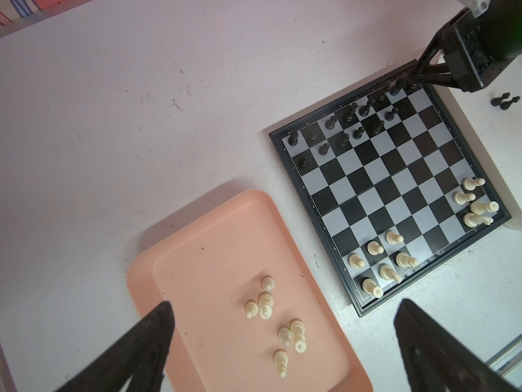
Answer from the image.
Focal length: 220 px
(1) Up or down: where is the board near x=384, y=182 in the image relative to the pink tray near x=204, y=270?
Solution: up
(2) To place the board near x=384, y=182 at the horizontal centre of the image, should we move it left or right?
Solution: left
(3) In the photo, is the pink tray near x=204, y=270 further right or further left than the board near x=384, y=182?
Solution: left
